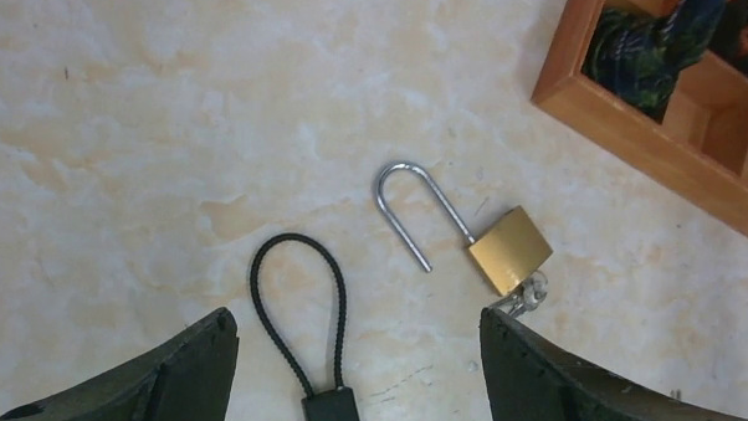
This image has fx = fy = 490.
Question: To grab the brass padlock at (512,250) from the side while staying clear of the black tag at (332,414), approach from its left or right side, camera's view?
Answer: Right

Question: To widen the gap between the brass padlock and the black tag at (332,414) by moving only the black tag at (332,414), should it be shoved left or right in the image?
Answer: Left

